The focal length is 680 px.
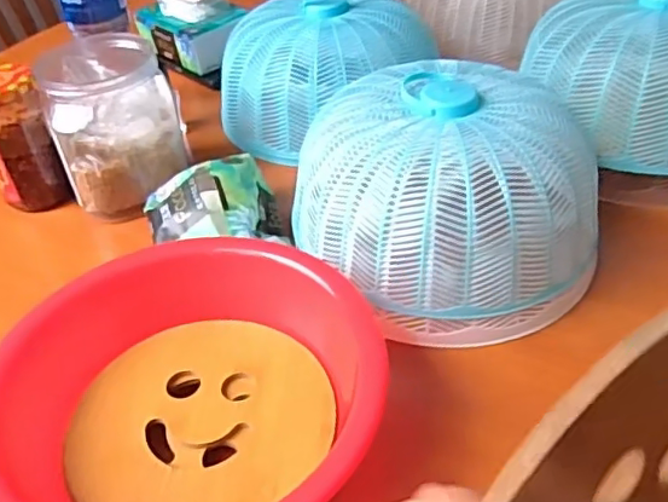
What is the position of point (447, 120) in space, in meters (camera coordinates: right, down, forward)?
(0.080, -0.091, 0.480)

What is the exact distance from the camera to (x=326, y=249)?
0.500m

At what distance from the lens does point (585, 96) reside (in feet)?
1.872

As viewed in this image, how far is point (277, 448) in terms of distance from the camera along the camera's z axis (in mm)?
403

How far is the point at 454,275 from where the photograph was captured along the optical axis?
454 millimetres

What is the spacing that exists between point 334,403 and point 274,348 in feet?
0.191

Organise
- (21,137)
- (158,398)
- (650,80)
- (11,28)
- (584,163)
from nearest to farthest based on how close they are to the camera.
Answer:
1. (158,398)
2. (584,163)
3. (650,80)
4. (21,137)
5. (11,28)

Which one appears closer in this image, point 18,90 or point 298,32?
point 18,90

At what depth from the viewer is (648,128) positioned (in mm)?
556

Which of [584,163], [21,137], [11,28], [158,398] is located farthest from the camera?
[11,28]

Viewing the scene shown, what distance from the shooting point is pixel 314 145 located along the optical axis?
0.525 meters

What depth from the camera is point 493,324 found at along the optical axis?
1.548 feet

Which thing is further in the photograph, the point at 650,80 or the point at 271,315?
the point at 650,80

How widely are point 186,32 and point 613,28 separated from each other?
0.472 meters

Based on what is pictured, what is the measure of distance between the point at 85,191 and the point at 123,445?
10.94 inches

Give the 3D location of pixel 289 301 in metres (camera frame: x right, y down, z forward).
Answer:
(-0.029, 0.033, 0.436)

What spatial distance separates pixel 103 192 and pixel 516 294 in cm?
36.9

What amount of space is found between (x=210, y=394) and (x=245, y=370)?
2.7cm

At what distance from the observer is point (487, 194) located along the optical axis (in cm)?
44.9

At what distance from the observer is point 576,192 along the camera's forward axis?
464mm

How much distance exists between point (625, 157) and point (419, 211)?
230 millimetres

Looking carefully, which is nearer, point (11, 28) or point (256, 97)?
point (256, 97)

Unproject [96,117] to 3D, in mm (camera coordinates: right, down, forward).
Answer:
(-204, -114, 585)
